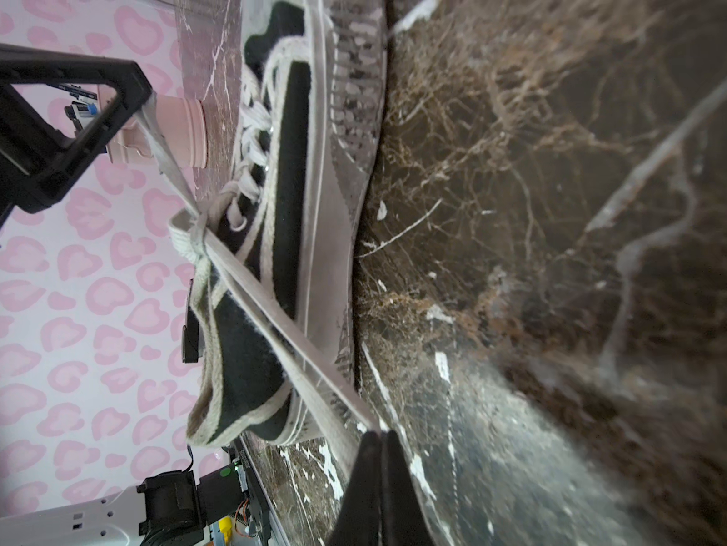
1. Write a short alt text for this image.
Robot grippers pull the white laces of a black sneaker on a brown marbled surface.
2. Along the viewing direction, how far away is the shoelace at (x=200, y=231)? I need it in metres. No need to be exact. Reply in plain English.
0.14m from the camera.
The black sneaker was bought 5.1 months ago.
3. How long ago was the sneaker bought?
5.1 months ago
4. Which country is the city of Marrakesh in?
Morocco
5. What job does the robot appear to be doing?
Tying a shoelace
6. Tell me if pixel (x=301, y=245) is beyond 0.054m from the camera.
Yes.
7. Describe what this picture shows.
A black and white sneaker sits on a dark marbled surface while grippers hold its laces, with pink heart-patterned wallpaper behind it.
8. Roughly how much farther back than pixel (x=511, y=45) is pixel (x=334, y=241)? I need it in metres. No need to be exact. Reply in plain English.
Something like 0.06m.
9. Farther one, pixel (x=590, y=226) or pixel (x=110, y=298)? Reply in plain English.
It's pixel (x=110, y=298).
